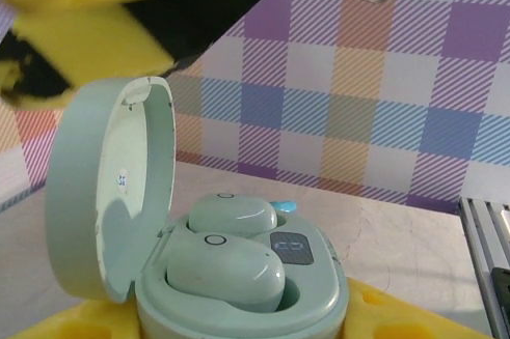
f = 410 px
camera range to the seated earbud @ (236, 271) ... 6.5 centimetres
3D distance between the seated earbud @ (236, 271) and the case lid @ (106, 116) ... 3.1 centimetres
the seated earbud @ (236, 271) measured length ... 2.0 centimetres
